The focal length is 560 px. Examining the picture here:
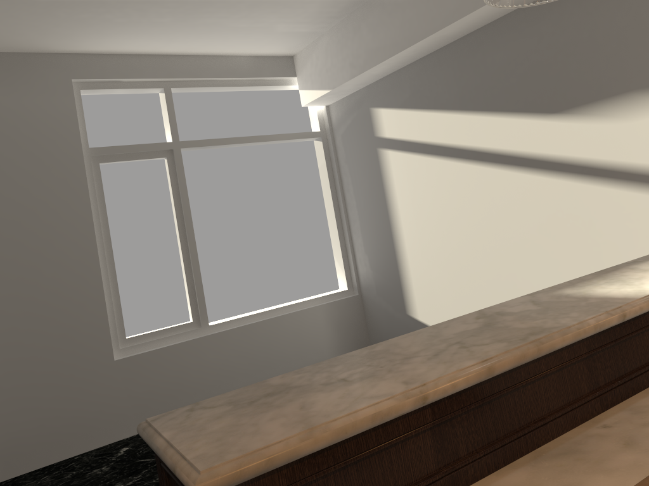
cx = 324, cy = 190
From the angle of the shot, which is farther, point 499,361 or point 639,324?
point 639,324

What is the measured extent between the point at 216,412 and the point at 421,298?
13.1 ft

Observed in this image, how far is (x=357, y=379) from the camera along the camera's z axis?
97 cm

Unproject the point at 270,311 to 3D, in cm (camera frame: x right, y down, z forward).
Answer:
(-48, 110, 507)

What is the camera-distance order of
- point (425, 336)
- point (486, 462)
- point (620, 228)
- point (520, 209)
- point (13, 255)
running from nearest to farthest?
point (486, 462) < point (425, 336) < point (620, 228) < point (520, 209) < point (13, 255)

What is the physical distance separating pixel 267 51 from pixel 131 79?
1.27 meters

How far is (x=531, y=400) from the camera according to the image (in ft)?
3.33

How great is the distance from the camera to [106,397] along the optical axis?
419 centimetres

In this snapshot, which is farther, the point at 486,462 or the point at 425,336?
the point at 425,336

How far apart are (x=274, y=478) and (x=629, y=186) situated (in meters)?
2.96

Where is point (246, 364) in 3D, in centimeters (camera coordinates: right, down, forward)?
(-67, 150, 481)

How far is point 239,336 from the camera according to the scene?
15.8ft

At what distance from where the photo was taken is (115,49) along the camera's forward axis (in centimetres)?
447

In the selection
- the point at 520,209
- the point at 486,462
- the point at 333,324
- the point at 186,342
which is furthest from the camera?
the point at 333,324

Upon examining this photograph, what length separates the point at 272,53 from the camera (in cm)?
528

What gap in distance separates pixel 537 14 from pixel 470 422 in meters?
3.10

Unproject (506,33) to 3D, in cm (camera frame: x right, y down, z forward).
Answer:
(119, -103, 367)

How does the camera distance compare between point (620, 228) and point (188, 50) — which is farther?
point (188, 50)

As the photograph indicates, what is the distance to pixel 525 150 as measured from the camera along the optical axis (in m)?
3.65

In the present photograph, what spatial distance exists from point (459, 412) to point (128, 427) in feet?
13.2

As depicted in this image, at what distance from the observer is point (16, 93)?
415 cm

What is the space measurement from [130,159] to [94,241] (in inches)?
29.2

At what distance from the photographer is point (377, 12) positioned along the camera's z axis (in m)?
4.29
